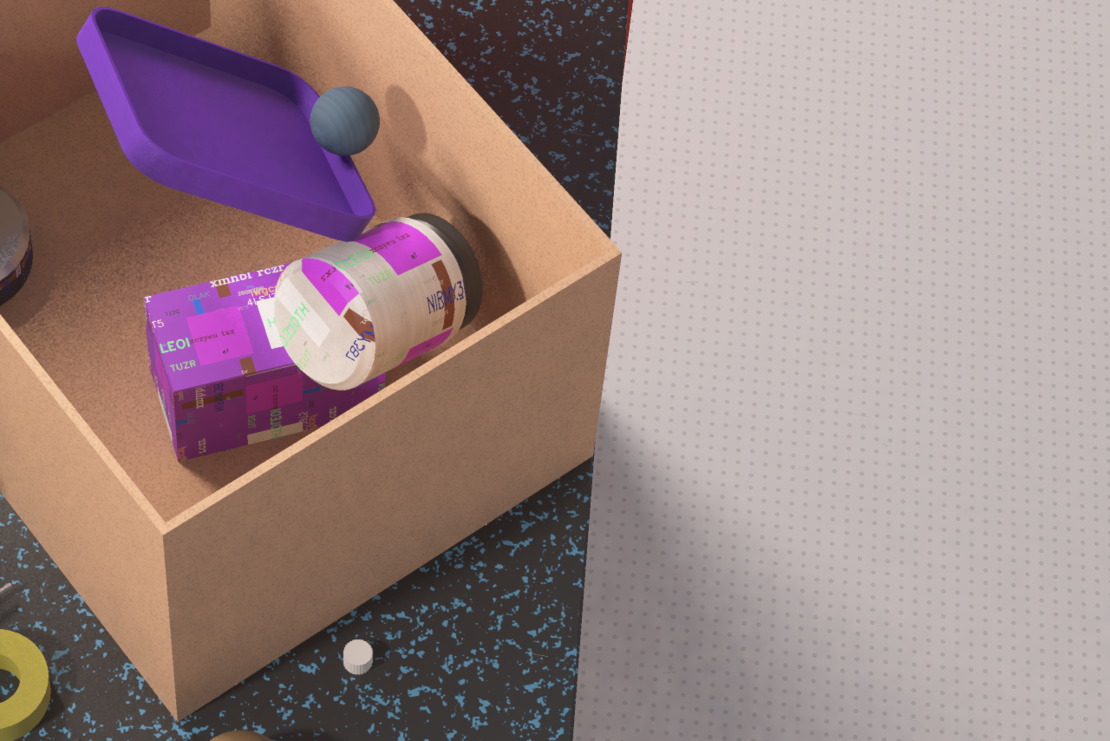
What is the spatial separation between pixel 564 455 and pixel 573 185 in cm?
21.3

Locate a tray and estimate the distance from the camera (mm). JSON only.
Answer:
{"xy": [220, 125], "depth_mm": 1873}

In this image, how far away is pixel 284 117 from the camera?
1930 millimetres

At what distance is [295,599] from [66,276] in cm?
29.4

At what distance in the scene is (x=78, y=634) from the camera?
74.96 inches

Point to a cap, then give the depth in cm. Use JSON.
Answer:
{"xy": [357, 657], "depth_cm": 189.4}

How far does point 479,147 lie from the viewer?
6.147ft

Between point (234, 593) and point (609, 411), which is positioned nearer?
point (234, 593)

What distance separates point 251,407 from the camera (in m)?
1.937

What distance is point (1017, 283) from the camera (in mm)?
2983

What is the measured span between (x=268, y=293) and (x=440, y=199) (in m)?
0.118

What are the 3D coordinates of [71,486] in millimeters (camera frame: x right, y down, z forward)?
(-263, 63, 1799)

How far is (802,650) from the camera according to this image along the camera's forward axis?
2.775 metres

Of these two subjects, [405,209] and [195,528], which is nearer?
[195,528]

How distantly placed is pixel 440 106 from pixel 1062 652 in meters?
1.097

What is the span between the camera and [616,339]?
2.925 metres

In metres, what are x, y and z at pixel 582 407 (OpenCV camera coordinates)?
(0.016, 0.021, 1.923)

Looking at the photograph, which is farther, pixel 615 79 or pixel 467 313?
pixel 615 79

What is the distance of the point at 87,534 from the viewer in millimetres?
1826
